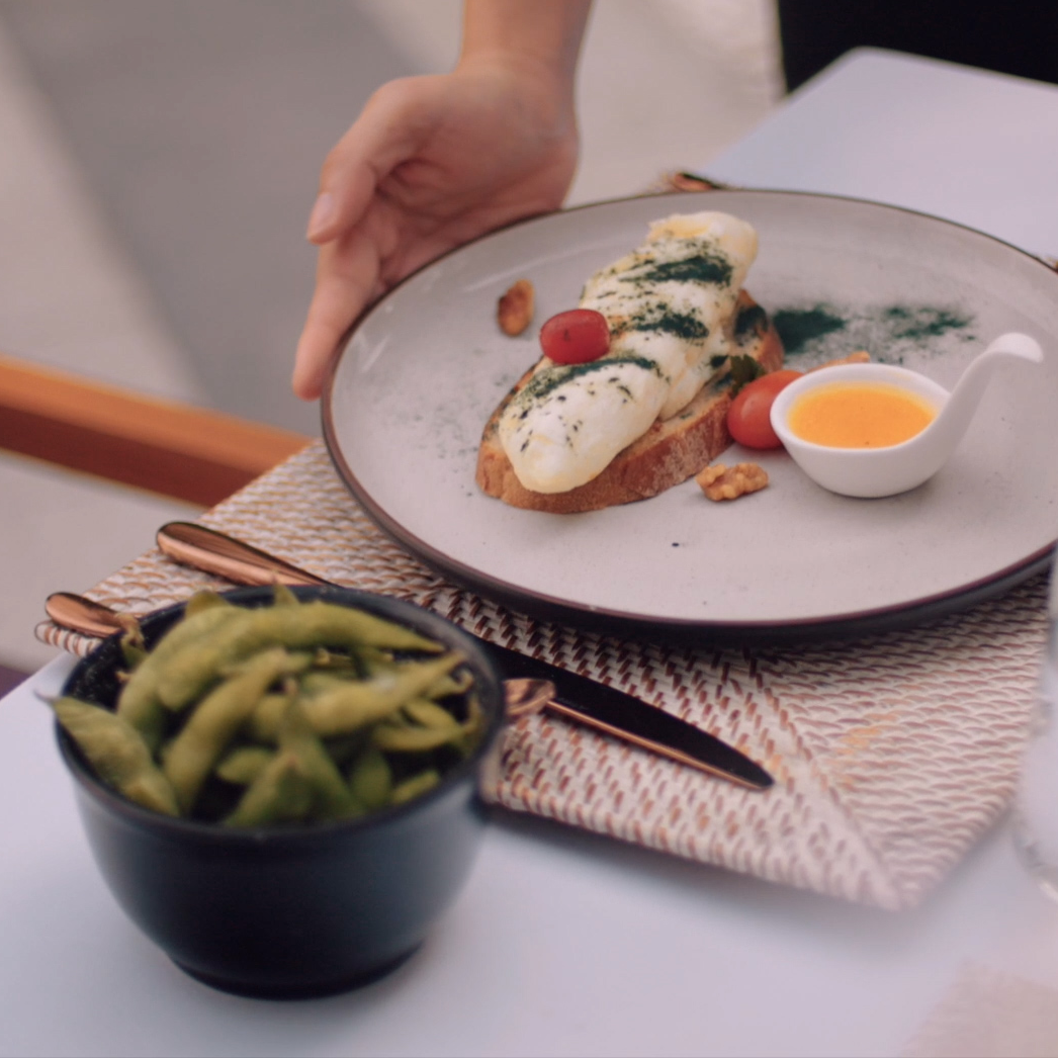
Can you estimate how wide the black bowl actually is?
0.103 metres
